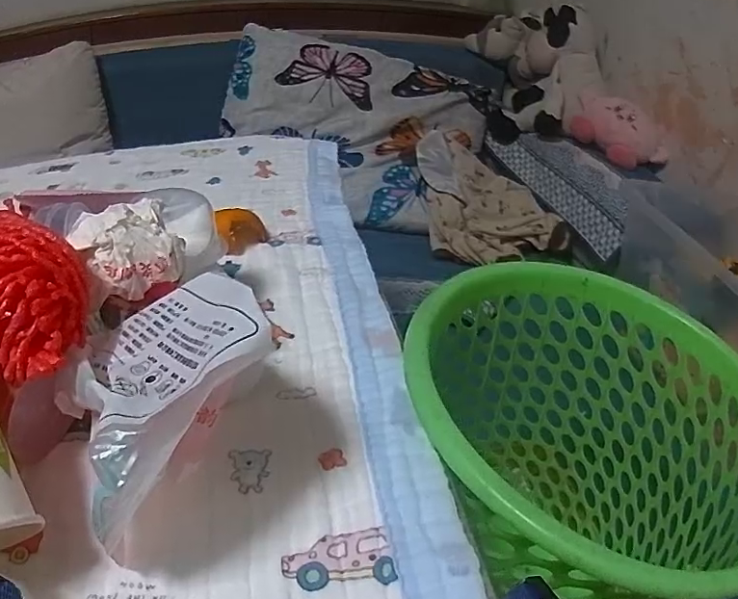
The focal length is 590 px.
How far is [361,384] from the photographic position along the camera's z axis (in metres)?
0.314

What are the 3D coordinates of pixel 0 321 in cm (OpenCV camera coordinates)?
(-13.9, 0.3, 19.6)

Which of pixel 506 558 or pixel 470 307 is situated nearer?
pixel 506 558

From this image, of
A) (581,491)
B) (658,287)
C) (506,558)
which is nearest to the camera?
(506,558)

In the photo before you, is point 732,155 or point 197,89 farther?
point 197,89

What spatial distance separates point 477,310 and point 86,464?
269mm

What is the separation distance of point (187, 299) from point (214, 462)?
8.0 centimetres

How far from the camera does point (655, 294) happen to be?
0.813m

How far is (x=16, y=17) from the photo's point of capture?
165.3cm

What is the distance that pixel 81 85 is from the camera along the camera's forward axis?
1165mm

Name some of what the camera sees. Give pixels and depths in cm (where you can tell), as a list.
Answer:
- net (18, 295)
- green mesh basket (616, 439)
- bag (163, 372): 20.3 cm

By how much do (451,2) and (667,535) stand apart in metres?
2.049

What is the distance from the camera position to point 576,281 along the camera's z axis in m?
0.429

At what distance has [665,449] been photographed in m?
0.420

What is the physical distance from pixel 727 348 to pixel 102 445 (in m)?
0.411

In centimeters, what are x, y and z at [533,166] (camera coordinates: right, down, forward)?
(36.9, -30.4, 127.4)

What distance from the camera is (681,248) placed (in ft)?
2.435

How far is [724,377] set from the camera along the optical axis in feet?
1.234
